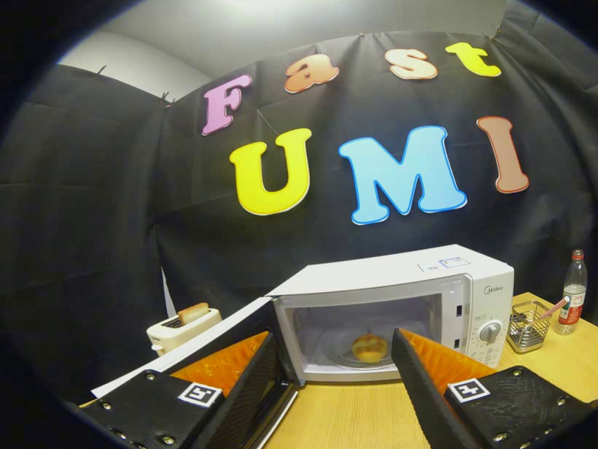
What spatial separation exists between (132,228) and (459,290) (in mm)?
1044

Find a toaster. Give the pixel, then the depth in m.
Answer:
(181, 326), 0.445 m

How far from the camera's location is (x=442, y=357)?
8.6 cm

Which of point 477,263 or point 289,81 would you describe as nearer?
point 477,263

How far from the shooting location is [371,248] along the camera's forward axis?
2.172 feet

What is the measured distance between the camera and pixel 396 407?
23.9 cm

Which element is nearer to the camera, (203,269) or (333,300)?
(333,300)

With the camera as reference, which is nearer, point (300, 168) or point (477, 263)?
point (477, 263)

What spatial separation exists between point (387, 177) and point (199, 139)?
79.2 cm

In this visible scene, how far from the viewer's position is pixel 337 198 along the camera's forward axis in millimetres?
704

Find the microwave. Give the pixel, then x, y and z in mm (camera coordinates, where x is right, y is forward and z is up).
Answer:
(400, 308), at (239, 504, -231)

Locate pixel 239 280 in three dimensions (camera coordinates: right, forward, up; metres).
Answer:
(-0.215, 0.808, -0.223)

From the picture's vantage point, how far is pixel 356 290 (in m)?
0.298

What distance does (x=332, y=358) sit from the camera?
391mm

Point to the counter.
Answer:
(348,425)

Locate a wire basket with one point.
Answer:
[526,326]

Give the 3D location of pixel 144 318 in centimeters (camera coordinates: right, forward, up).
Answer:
(-63.6, 73.1, -40.1)

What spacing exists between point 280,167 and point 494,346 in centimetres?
78.6

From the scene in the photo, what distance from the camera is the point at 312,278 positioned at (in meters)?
0.426

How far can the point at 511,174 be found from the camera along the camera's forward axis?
1.621 feet

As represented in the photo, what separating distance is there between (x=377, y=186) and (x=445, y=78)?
55.6 cm

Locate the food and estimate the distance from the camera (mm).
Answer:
(370,347), 374 mm
